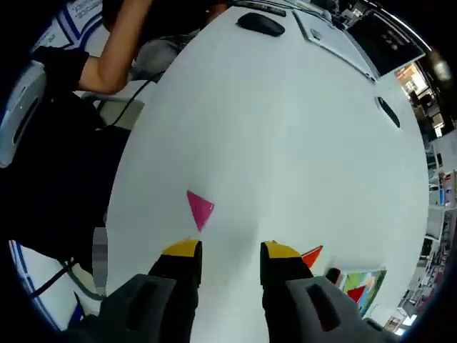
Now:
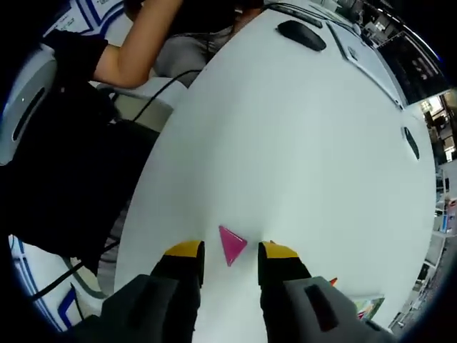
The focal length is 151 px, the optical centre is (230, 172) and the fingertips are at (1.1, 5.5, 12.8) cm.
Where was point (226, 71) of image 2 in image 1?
[189, 67]
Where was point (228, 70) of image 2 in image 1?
[191, 65]
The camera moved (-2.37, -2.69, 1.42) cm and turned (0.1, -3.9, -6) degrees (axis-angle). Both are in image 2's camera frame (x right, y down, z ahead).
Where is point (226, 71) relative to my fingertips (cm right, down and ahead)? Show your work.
Match in image 1: (189, 67)
Lens distortion: too large to triangulate
Depth by eye ≈ 15.7 cm
Right of the camera ≈ -0.5 cm
Down from the camera ≈ -12.5 cm
Offset = (right, down, depth) - fingertips = (-0.5, -12.5, 15.7) - (1.1, 5.5, 12.8) = (-1.6, -18.0, 2.9) cm
If I closed now, would that point be between the fingertips? no
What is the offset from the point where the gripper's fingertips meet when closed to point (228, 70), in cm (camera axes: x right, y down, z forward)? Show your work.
Match in image 1: (191, 65)
Lens distortion: too large to triangulate
Depth by eye ≈ 15.8 cm
Right of the camera ≈ -0.2 cm
Down from the camera ≈ -12.8 cm
Offset = (right, down, depth) - fingertips = (-0.2, -12.8, 15.8) - (1.1, 5.5, 12.8) = (-1.3, -18.3, 3.0) cm
If I closed now, would that point be between the fingertips? no
